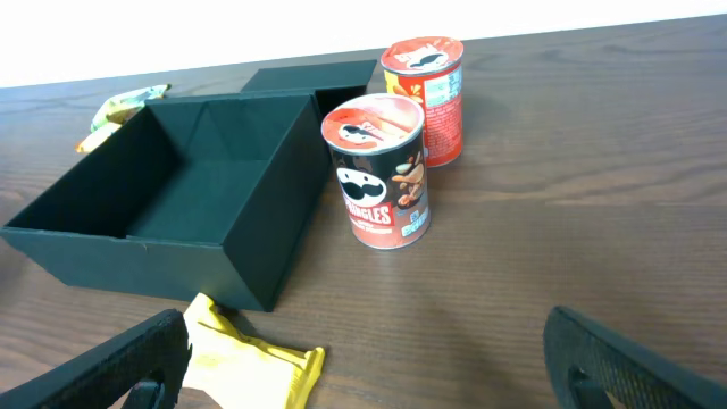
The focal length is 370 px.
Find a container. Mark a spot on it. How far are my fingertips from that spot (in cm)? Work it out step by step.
Where the fingertips would meet: pixel (359, 337), depth ≈ 9.5 cm
Container: pixel (372, 126), depth ≈ 25.0 cm
Forward = object depth - fingertip depth = 25.0 - 9.5 = 15.5 cm
Right of the fingertips ≈ 0.8 cm
Down from the fingertips ≈ -8.6 cm
Distance = sqrt(forward^2 + right^2 + down^2) = sqrt(15.5^2 + 0.8^2 + (-8.6)^2) = 17.7 cm
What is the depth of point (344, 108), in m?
0.27
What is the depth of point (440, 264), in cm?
27.5
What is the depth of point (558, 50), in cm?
48.0
